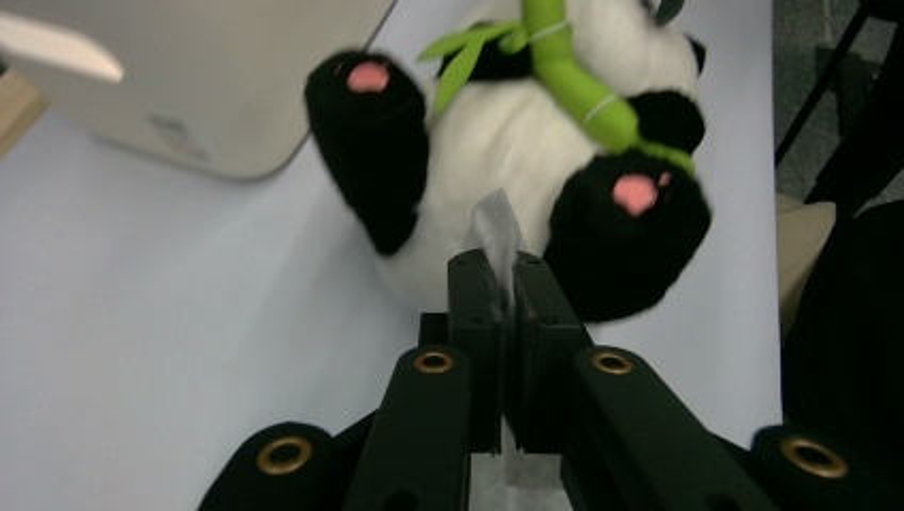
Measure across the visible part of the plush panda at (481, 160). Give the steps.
True size ~ 14.1 cm
Edge pixels: (325, 160), (691, 160)
Size in pixels = 691 - 325 = 366 px
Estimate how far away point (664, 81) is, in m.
0.216
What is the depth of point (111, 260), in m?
0.279
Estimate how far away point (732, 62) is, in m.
0.345
